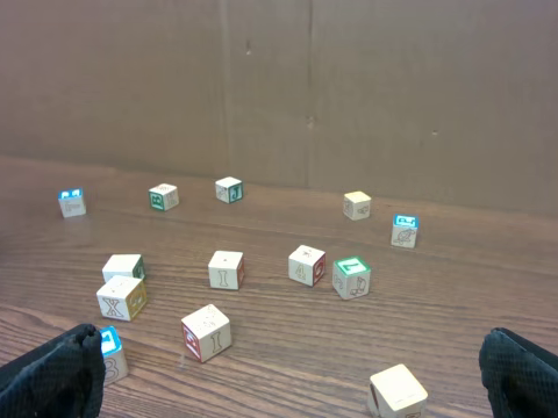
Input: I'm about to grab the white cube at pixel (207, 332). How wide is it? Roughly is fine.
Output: It measures about 0.04 m.
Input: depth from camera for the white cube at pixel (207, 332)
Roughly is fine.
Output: Depth: 0.31 m.
